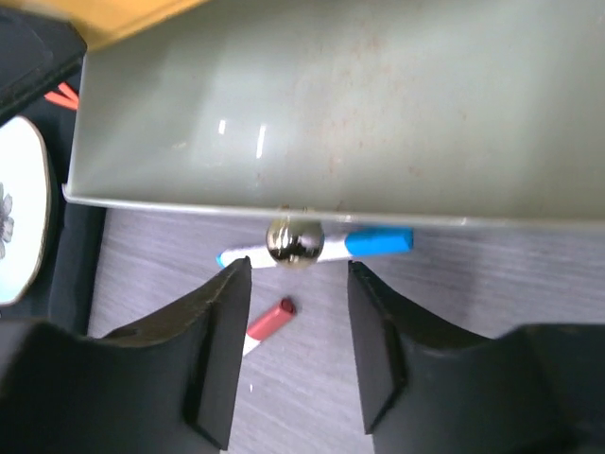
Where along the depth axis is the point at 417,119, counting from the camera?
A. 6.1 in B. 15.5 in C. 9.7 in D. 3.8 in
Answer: A
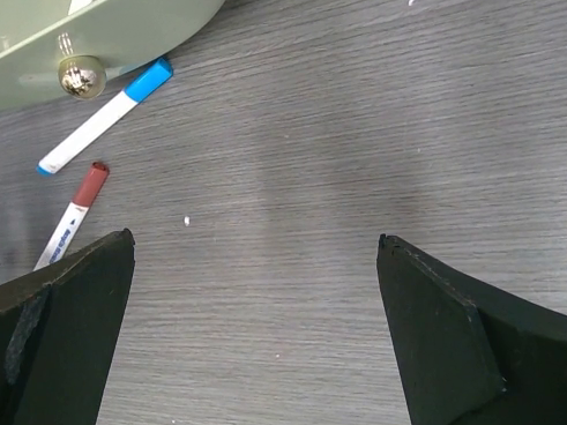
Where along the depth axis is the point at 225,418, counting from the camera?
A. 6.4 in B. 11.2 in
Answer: B
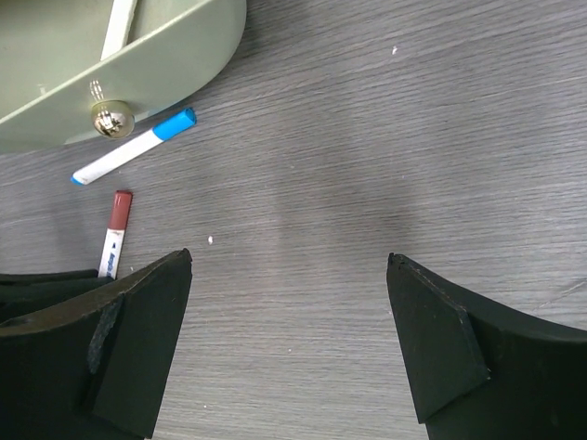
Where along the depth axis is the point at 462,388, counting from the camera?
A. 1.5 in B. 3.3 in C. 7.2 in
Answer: B
